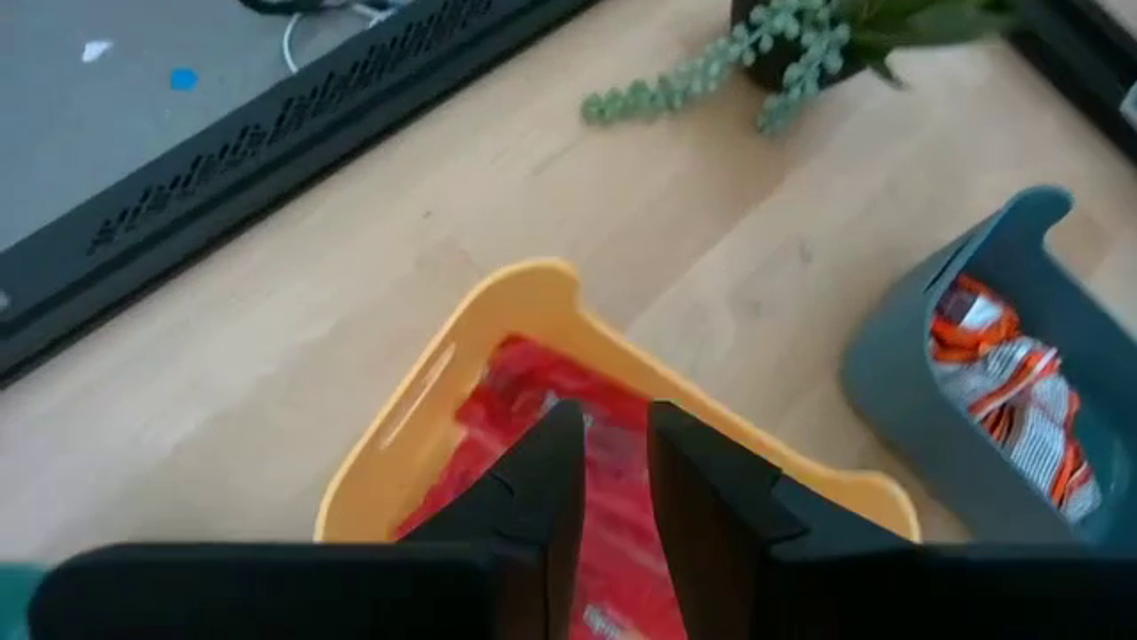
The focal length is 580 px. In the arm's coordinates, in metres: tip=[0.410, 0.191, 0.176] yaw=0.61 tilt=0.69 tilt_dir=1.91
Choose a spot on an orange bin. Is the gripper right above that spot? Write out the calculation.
Orange bin: at (523, 303)
Going straight down, the gripper lands at: (516, 476)
Gap right in the image: about -0.005 m
Gap up in the image: about 0.067 m
Image right, in the arm's axes = (cos(yaw), sin(yaw)) = (cos(0.61), sin(0.61)) = (0.820, 0.573)
Image up, in the arm's axes = (-sin(yaw), cos(yaw)) = (-0.573, 0.820)
Move = gap right * image right + gap up * image up = -0.005 * (0.820, 0.573) + 0.067 * (-0.573, 0.820) = (-0.042, 0.052) m
Target = tip + move = (0.410, 0.191) + (-0.042, 0.052) = (0.368, 0.243) m
Length of the move = sqrt((-0.042)^2 + 0.052^2) = 0.067 m
Lined up (within 0.02 m)? 0.067 >= 0.02, so no
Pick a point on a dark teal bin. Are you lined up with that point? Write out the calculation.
Dark teal bin: at (930, 429)
Going straight down, the gripper lands at: (516, 476)
Gap right in the image: about 0.193 m
Gap up in the image: about 0.021 m
Image right, in the arm's axes = (cos(yaw), sin(yaw)) = (cos(0.61), sin(0.61)) = (0.820, 0.573)
Image up, in the arm's axes = (-sin(yaw), cos(yaw)) = (-0.573, 0.820)
Move = gap right * image right + gap up * image up = 0.193 * (0.820, 0.573) + 0.021 * (-0.573, 0.820) = (0.146, 0.128) m
Target = tip + move = (0.410, 0.191) + (0.146, 0.128) = (0.556, 0.319) m
Length of the move = sqrt(0.146^2 + 0.128^2) = 0.194 m
Lined up (within 0.02 m)? 0.194 >= 0.02, so no
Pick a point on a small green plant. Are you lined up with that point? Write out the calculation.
Small green plant: at (839, 29)
Going straight down, the gripper lands at: (516, 476)
Gap right in the image: about 0.151 m
Gap up in the image: about 0.221 m
Image right, in the arm's axes = (cos(yaw), sin(yaw)) = (cos(0.61), sin(0.61)) = (0.820, 0.573)
Image up, in the arm's axes = (-sin(yaw), cos(yaw)) = (-0.573, 0.820)
Move = gap right * image right + gap up * image up = 0.151 * (0.820, 0.573) + 0.221 * (-0.573, 0.820) = (-0.003, 0.268) m
Target = tip + move = (0.410, 0.191) + (-0.003, 0.268) = (0.407, 0.459) m
Length of the move = sqrt((-0.003)^2 + 0.268^2) = 0.268 m
Lined up (within 0.02 m)? 0.268 >= 0.02, so no
